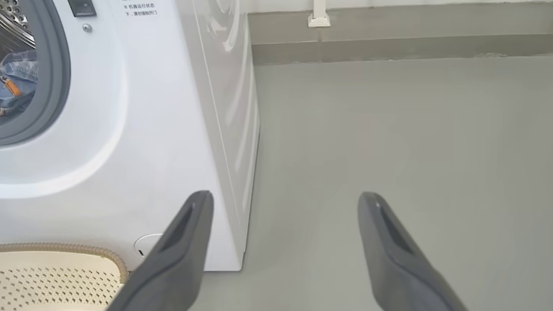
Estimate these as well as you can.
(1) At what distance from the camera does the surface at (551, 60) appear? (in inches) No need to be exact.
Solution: 45
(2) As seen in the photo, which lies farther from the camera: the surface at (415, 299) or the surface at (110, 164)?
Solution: surface at (110, 164)
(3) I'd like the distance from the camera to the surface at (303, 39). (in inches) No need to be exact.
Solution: 47
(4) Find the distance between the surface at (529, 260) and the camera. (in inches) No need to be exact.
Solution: 25
